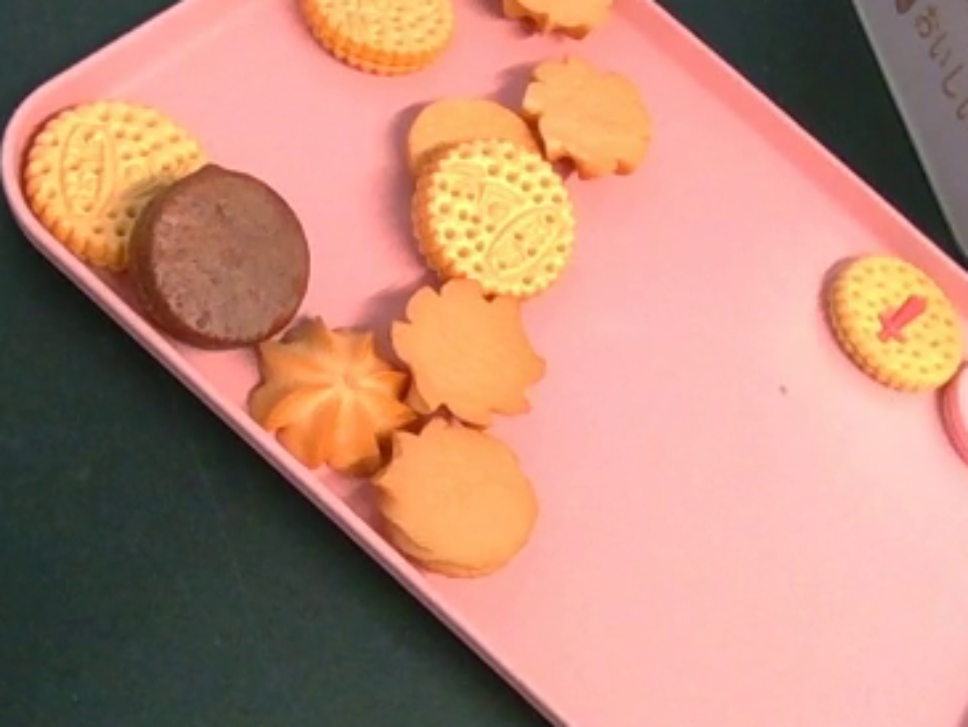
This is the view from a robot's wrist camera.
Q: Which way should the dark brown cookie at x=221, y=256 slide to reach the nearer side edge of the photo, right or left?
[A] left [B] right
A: [A] left
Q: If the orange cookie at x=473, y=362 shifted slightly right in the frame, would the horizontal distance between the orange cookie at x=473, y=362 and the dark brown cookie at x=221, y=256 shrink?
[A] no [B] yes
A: [A] no
